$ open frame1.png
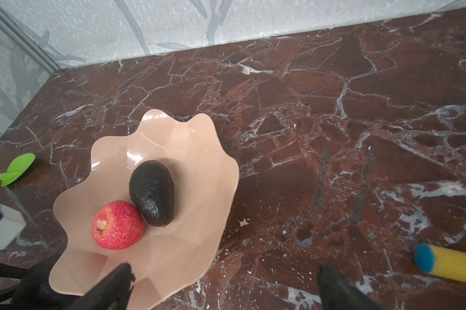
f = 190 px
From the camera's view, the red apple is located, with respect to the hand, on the left.
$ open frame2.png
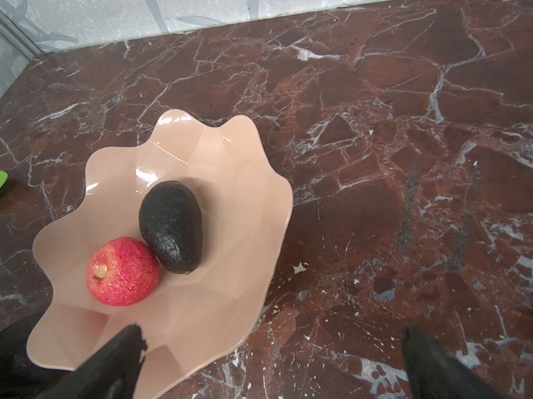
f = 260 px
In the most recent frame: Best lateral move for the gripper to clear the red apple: right.
